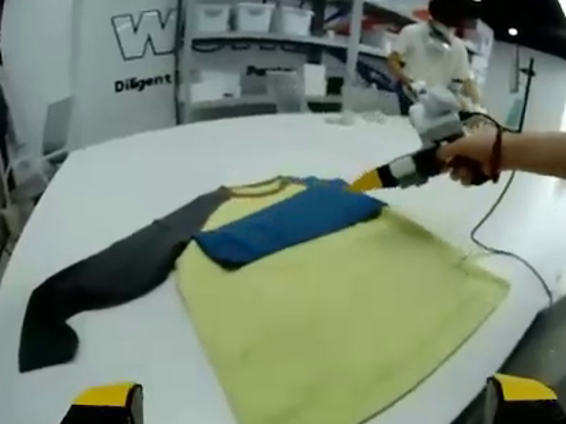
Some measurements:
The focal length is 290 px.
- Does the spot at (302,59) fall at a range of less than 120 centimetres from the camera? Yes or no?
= No
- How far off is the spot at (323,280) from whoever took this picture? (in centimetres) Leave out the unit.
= 32
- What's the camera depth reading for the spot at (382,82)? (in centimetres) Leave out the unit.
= 334
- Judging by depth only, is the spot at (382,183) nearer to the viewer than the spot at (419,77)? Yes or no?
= Yes
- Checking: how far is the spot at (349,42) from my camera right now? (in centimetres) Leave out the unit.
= 234
